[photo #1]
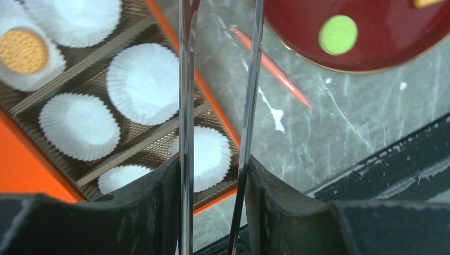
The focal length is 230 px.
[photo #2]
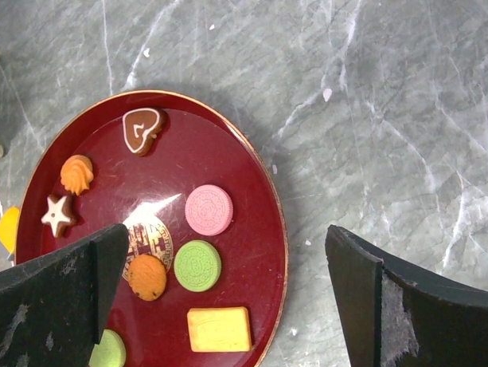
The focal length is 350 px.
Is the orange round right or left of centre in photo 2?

Left.

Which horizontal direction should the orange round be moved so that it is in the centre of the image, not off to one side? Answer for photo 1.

Right.

